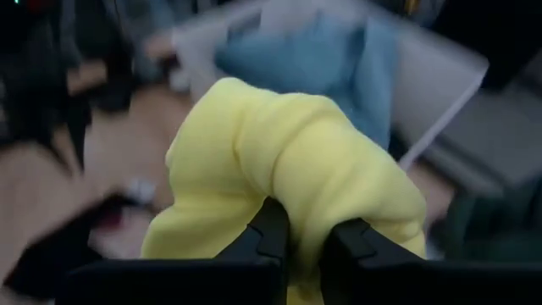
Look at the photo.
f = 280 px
- Give the depth of the spot at (x=259, y=95) relative to the camera. Measure in inches. A rough figure will do.
- 4 inches
- Tell me how far into the scene the spot at (x=32, y=71) sits, measured from the camera. Measure in inches. A rough figure will do.
- 12 inches
- Depth-wise, how much farther is the spot at (x=163, y=58) than the spot at (x=339, y=131), in inches? A rough figure will do.
- 24 inches
- The spot at (x=511, y=231) to the spot at (x=102, y=239), how far, in inches? A rough figure will do.
- 23 inches
- What distance separates the spot at (x=511, y=231) from the camera, in inches? A rough figure will do.
- 15 inches
